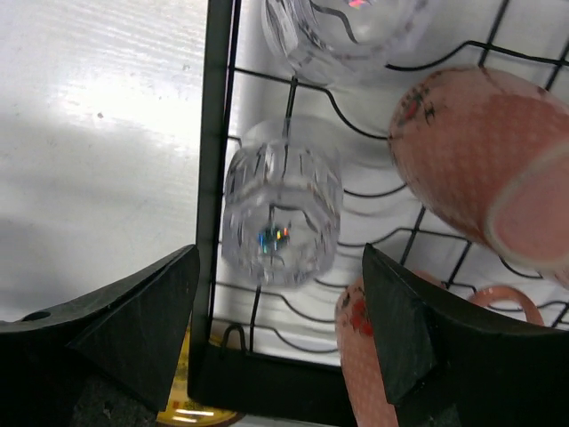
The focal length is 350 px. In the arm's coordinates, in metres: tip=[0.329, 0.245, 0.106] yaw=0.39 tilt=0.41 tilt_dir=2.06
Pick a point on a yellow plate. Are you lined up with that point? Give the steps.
Yellow plate: at (184, 413)
Where the gripper would land: (278, 255)
Gap right in the image: about -0.104 m
Gap up in the image: about -0.240 m
Image right, in the arm's axes = (cos(yaw), sin(yaw)) = (cos(0.39), sin(0.39)) = (0.925, 0.380)
Image up, in the arm's axes = (-sin(yaw), cos(yaw)) = (-0.380, 0.925)
Move = gap right * image right + gap up * image up = -0.104 * (0.925, 0.380) + (-0.240) * (-0.380, 0.925) = (-0.005, -0.262) m
New position = tip + move = (0.329, 0.245) + (-0.005, -0.262) = (0.324, -0.017) m
Distance to move = sqrt((-0.005)^2 + (-0.262)^2) = 0.262 m
Lined up (within 0.02 m)? 0.262 >= 0.02, so no
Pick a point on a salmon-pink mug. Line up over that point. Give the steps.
Salmon-pink mug: at (354, 334)
Where the gripper would land: (278, 255)
Gap right in the image: about 0.040 m
Gap up in the image: about -0.076 m
Image right, in the arm's axes = (cos(yaw), sin(yaw)) = (cos(0.39), sin(0.39)) = (0.925, 0.380)
Image up, in the arm's axes = (-sin(yaw), cos(yaw)) = (-0.380, 0.925)
Move = gap right * image right + gap up * image up = 0.040 * (0.925, 0.380) + (-0.076) * (-0.380, 0.925) = (0.066, -0.055) m
New position = tip + move = (0.329, 0.245) + (0.066, -0.055) = (0.395, 0.190) m
Distance to move = sqrt(0.066^2 + (-0.055)^2) = 0.086 m
Lined up already (within 0.02 m)? 0.086 >= 0.02, so no
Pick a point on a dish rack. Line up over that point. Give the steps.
Dish rack: at (245, 380)
Where the gripper would land: (278, 255)
Gap right in the image: about -0.033 m
Gap up in the image: about -0.146 m
Image right, in the arm's axes = (cos(yaw), sin(yaw)) = (cos(0.39), sin(0.39)) = (0.925, 0.380)
Image up, in the arm's axes = (-sin(yaw), cos(yaw)) = (-0.380, 0.925)
Move = gap right * image right + gap up * image up = -0.033 * (0.925, 0.380) + (-0.146) * (-0.380, 0.925) = (0.025, -0.148) m
New position = tip + move = (0.329, 0.245) + (0.025, -0.148) = (0.354, 0.097) m
Distance to move = sqrt(0.025^2 + (-0.148)^2) = 0.150 m
Lined up already (within 0.02 m)? 0.150 >= 0.02, so no
